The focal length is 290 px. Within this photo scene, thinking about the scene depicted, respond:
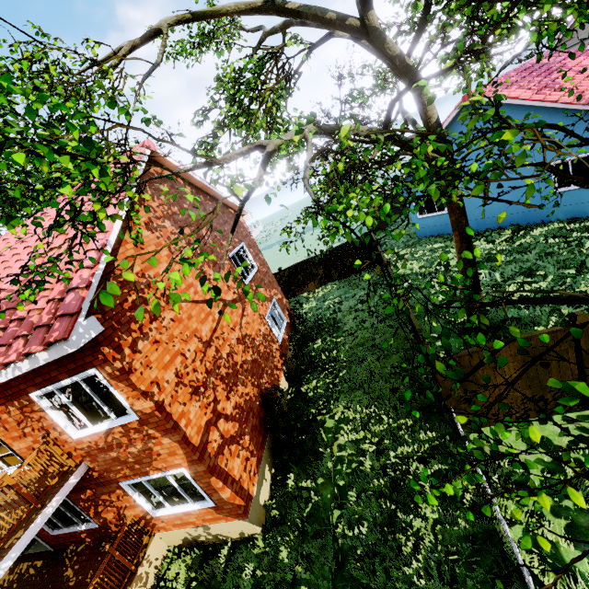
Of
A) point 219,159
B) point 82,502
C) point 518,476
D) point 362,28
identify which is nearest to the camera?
point 219,159

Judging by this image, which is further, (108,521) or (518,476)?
(108,521)

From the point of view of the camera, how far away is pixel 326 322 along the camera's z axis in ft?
51.9

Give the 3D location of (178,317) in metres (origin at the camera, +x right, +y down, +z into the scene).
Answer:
(-2.97, 0.60, 7.51)

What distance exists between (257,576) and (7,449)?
281 inches

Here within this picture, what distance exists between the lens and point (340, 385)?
11047 mm

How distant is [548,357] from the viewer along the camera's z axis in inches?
247

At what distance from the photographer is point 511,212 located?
50.1 ft

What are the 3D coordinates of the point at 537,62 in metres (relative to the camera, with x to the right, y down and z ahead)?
(3.98, -3.80, 4.81)

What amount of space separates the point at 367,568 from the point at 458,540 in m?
1.86

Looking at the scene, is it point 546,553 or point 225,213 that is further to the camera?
point 225,213

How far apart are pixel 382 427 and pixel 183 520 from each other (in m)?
5.86

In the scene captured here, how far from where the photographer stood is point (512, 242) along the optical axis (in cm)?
1415

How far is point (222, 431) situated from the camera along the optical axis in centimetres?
749

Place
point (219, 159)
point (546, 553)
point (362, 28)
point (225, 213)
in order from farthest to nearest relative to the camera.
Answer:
point (225, 213) > point (362, 28) > point (546, 553) > point (219, 159)

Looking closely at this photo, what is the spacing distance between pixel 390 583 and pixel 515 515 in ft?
14.9

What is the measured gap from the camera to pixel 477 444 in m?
2.77

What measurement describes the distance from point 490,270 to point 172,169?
1336 cm

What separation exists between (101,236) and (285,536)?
8.04m

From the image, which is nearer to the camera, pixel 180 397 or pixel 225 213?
pixel 180 397

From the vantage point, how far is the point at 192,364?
7.38m

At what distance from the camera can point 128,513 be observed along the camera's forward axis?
25.5 feet

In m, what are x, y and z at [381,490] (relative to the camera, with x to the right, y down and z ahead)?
(2.11, 4.74, 7.14)
